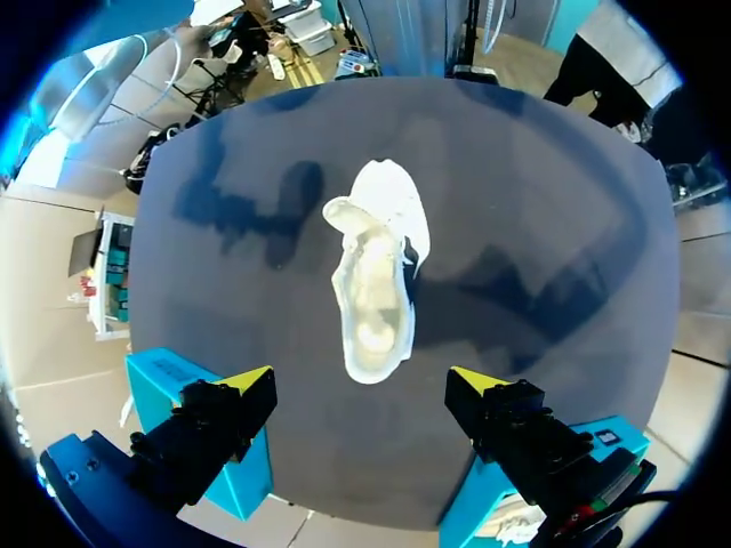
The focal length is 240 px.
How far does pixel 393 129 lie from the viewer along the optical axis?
1.149ft

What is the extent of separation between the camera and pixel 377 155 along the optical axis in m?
0.356

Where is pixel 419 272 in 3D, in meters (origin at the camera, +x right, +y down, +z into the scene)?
(0.081, -0.011, 0.340)

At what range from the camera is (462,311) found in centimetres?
32.4

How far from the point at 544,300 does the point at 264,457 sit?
0.606 meters

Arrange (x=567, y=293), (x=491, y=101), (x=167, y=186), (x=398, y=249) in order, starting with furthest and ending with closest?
(x=167, y=186) > (x=491, y=101) > (x=567, y=293) > (x=398, y=249)

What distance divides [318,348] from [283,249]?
0.569 ft

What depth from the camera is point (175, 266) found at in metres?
0.463

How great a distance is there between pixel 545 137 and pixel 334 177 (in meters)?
0.400

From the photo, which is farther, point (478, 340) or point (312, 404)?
point (312, 404)

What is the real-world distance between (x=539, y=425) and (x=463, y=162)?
1.226 ft

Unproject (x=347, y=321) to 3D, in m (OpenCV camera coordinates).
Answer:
(-0.017, 0.047, 0.271)

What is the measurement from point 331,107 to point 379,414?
0.557 metres

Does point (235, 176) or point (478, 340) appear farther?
point (235, 176)

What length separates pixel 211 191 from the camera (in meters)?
0.437

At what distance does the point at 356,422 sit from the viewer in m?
0.355

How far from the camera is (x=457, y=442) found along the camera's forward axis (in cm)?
31.6

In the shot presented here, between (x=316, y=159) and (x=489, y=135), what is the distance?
0.303m

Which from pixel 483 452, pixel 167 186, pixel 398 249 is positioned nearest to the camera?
pixel 483 452

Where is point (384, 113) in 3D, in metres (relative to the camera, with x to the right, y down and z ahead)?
(0.038, -0.295, 0.354)

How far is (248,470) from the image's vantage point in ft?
1.050

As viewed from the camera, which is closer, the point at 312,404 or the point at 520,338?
the point at 520,338

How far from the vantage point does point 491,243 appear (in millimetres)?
316
